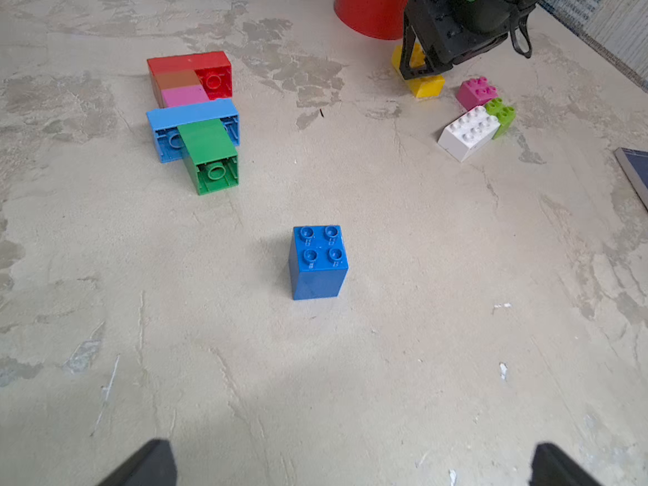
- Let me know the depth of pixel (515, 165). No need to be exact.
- Approx. 37 cm.
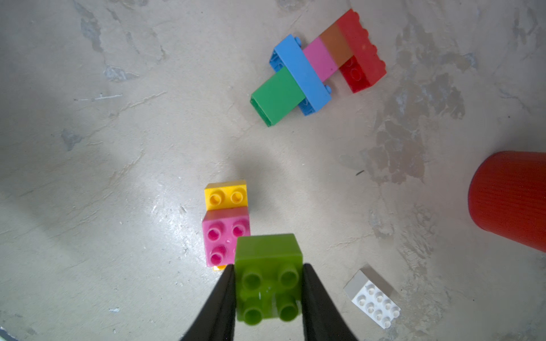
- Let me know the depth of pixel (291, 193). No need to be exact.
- Approx. 22 cm.
